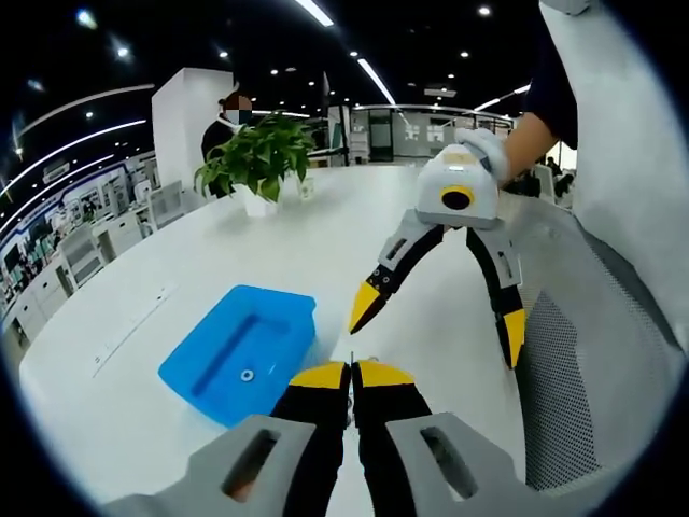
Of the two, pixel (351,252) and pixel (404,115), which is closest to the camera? pixel (351,252)
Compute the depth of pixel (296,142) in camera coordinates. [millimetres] 610
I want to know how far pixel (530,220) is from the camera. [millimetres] 278
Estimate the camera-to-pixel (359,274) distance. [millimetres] 382
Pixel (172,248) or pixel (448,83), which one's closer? pixel (172,248)
